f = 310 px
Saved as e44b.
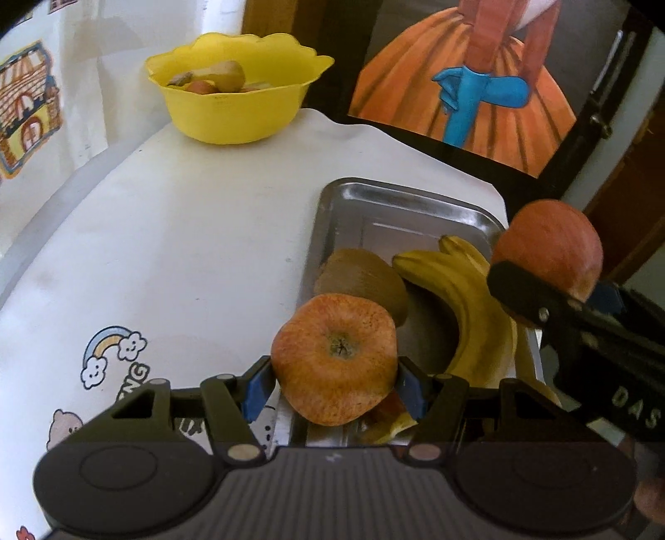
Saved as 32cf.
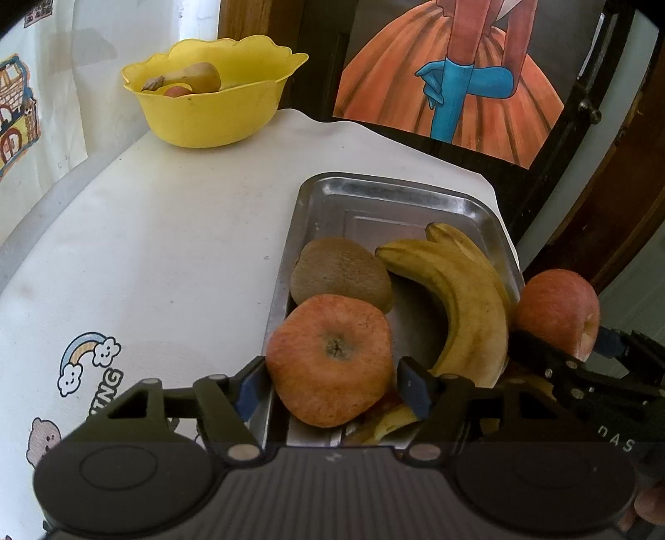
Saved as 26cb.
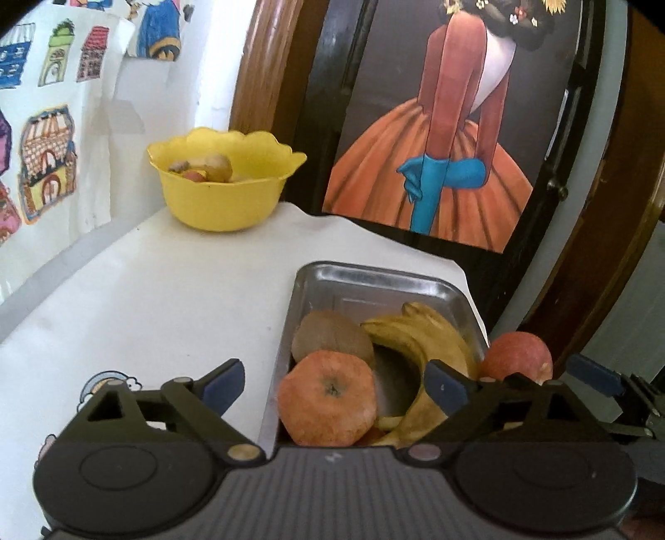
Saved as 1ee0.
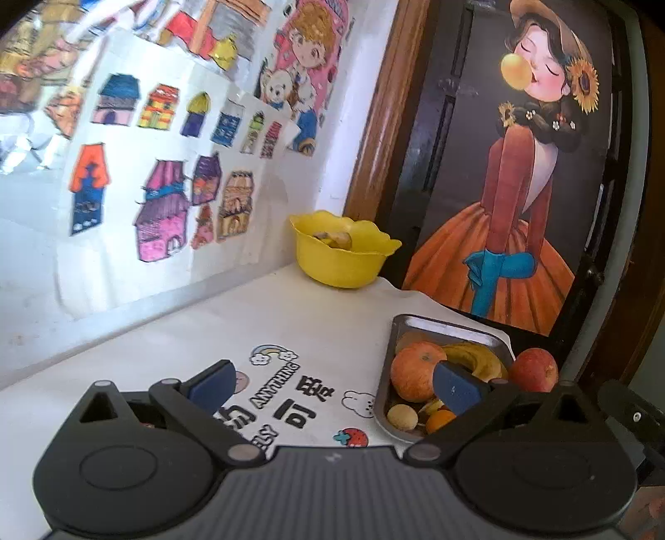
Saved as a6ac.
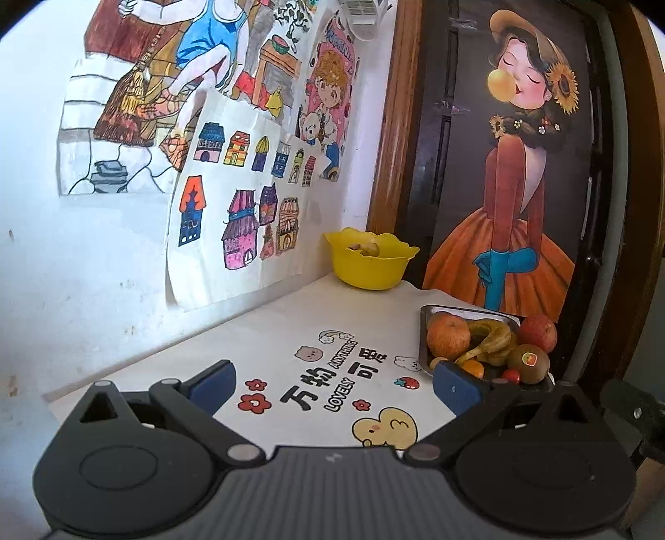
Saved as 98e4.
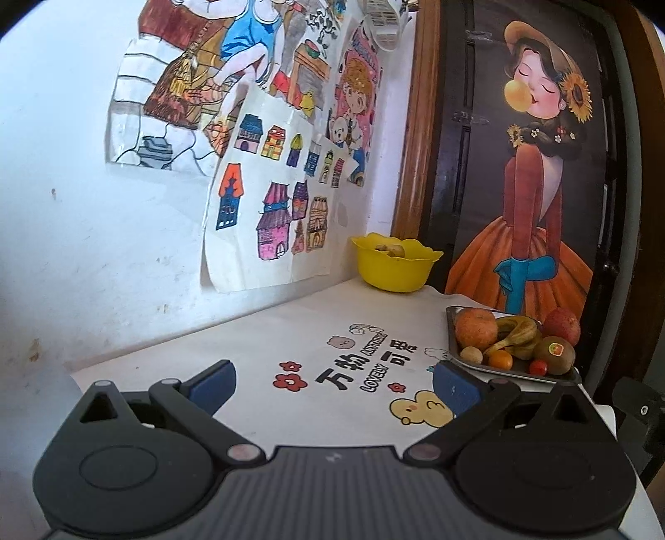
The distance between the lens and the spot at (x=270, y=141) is 14.9 in.
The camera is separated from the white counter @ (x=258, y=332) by 14.8 in.
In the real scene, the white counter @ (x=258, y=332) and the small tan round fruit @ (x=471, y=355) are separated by 10.7 in, point to point.
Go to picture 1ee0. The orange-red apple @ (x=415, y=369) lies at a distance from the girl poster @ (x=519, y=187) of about 32.0 in.
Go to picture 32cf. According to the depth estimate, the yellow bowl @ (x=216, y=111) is 10.1 in from the camera.
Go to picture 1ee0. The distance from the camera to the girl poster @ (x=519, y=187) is 31.8 in.
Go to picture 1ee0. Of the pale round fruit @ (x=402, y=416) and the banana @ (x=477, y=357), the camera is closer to the pale round fruit.
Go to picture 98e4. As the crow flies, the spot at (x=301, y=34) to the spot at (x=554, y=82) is 43.3 in.
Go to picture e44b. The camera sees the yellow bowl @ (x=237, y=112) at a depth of 10.5 in.
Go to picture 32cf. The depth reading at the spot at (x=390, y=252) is 9.3 in.
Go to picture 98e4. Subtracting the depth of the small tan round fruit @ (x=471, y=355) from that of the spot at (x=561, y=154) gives 18.9 in.
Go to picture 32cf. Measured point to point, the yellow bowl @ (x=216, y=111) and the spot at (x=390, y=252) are 8.7 in apart.
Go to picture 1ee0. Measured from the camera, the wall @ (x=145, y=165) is 9.9 in away.
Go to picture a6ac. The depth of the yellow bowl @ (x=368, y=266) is 25.9 in.
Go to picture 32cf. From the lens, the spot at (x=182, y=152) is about 12.2 in away.
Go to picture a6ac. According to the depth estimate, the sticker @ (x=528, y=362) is 13.9 in from the camera.
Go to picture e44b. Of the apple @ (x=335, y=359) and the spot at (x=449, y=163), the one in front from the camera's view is the apple @ (x=335, y=359).
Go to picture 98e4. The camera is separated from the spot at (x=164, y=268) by 11.1 in.
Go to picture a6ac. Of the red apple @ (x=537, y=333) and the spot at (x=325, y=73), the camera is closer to the red apple @ (x=537, y=333).
